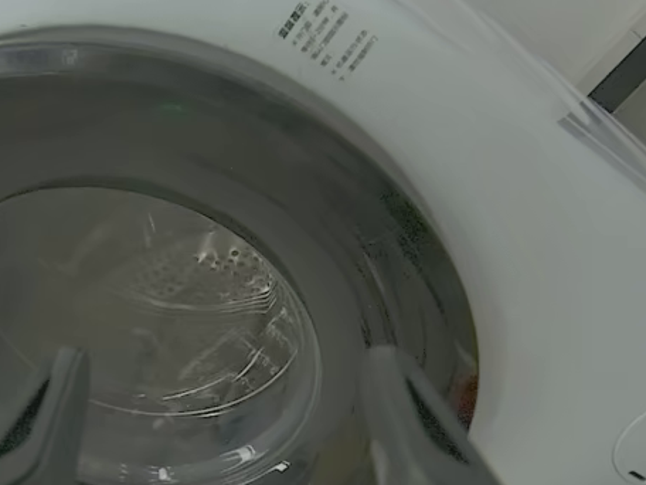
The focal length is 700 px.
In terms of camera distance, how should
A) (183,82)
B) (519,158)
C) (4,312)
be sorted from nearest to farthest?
(183,82) < (519,158) < (4,312)

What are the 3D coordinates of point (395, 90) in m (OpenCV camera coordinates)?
(0.038, -0.083, 0.409)

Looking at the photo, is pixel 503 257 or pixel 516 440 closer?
pixel 503 257

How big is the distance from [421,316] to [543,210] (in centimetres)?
9.7

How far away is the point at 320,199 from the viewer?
394 millimetres

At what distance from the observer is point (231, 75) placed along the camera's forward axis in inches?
14.13

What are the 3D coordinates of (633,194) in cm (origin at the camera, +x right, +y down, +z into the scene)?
(18.1, -2.6, 45.1)

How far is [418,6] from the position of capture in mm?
395

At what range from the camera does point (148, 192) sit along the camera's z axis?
41.3 centimetres

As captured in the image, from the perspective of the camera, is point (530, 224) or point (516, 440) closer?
point (530, 224)

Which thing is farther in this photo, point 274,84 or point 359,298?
point 359,298

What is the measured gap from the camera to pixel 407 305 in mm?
432

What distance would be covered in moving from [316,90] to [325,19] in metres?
0.037

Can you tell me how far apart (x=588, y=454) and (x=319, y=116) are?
1.191 ft

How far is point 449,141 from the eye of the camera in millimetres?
426

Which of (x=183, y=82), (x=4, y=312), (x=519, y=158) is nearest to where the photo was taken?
(x=183, y=82)

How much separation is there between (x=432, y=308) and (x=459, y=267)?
0.049m

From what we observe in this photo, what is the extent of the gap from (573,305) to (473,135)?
0.472 feet

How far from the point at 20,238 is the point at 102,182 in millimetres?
119

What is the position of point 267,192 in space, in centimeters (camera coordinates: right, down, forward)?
(-3.3, -2.8, 39.7)

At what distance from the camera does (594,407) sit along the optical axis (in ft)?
1.761

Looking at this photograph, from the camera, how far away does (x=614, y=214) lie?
0.456 m

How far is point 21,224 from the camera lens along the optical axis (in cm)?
47.7
